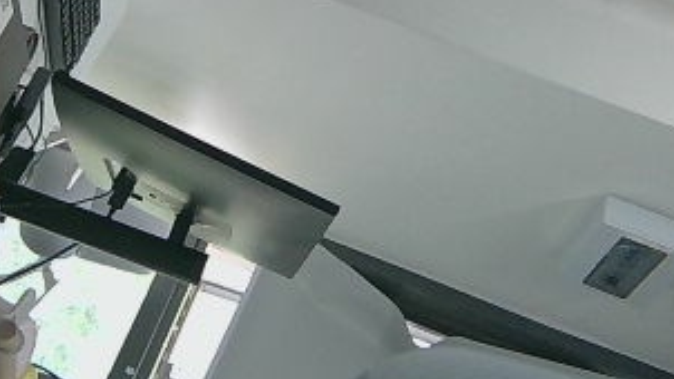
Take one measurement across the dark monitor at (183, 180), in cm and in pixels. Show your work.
Physical size: about 31.2 cm
Edge pixels: (62, 122), (315, 244)
Size in pixels = sqrt((315 - 62)^2 + (244 - 122)^2) = 281 px
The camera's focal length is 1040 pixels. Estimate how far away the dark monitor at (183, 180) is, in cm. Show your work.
Distance from the camera = focal length * physical size / size in pixels = 1040 * 31.2 / 281 = 115.5 cm
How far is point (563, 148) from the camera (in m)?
2.53
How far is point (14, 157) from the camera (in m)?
1.47
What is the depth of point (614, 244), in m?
2.61
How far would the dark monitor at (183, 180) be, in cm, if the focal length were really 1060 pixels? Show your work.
Distance from the camera = focal length * physical size / size in pixels = 1060 * 31.2 / 281 = 117.7 cm
